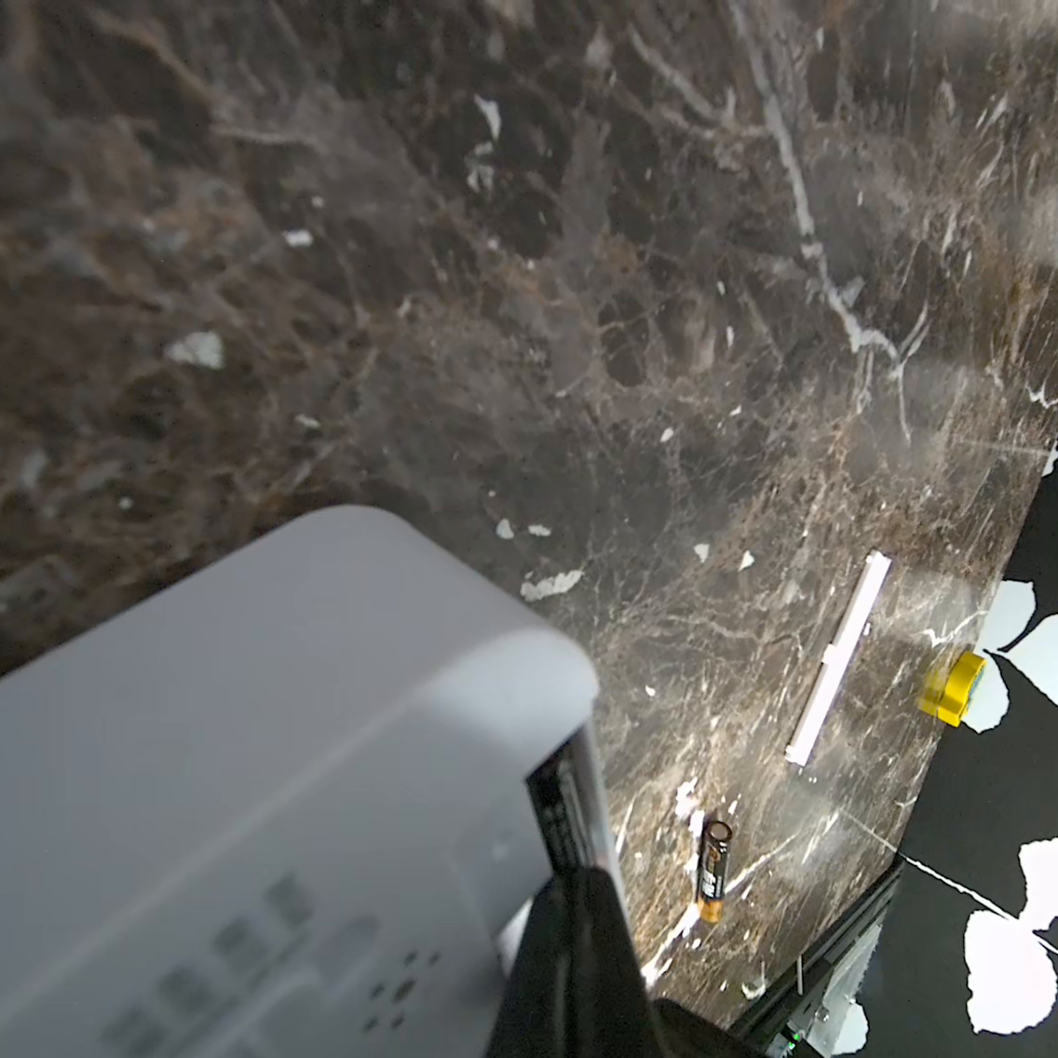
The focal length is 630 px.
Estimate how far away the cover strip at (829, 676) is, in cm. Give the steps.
Physical size ≈ 9.8 cm
Edges: (791, 763), (883, 555)
Apparent size = sqrt((883 - 791)^2 + (763 - 555)^2) = 227 px
Distance from the camera = focal length * physical size / apparent size = 630 * 9.8 / 227 = 27.2 cm
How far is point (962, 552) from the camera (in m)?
0.405
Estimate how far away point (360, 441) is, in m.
0.096
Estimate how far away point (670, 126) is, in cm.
12.0
